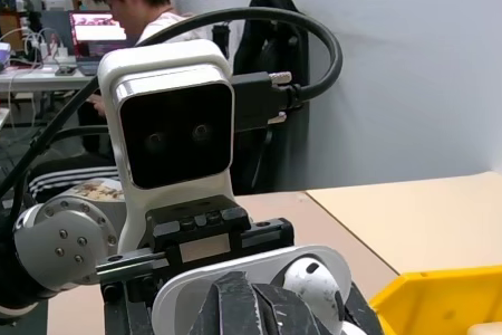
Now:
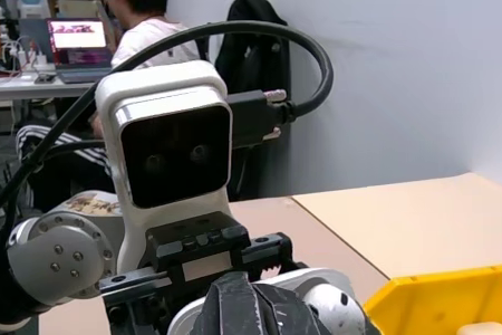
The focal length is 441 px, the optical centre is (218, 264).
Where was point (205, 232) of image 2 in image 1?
[204, 213]
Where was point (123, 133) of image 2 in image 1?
[122, 108]
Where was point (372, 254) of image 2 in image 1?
[384, 250]
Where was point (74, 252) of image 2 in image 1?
[78, 237]
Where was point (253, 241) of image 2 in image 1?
[254, 225]
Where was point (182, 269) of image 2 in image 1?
[179, 250]
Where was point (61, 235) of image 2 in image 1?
[67, 219]
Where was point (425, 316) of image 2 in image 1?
[434, 313]
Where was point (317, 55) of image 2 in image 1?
[327, 41]
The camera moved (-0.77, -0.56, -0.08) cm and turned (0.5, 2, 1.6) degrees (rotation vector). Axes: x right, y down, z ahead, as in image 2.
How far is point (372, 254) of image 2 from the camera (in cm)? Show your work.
In image 1: (384, 250)
Lens distortion: small
Without the rotation = (384, 250) rotated by (-0.5, -2, -1.6) degrees = (366, 250)
Parallax in x = 366 - 372 = -6 px, too small to triangulate
Depth ~ 57.3 cm
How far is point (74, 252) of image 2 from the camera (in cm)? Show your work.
In image 1: (78, 237)
Lens distortion: small
Without the rotation = (78, 237) rotated by (-0.5, -2, -1.6) degrees = (60, 245)
Parallax in x = 60 - 74 = -14 px
Pixels from centre = 60 - 218 = -158 px
Depth = (focal length * move right - pixels from centre * move ahead) / parallax = (441 * (-0.77) - (-158) * (-0.08)) / (-14) = (-339.57 - 12.64) / (-14) = -352.21 / (-14) = 25.2 cm
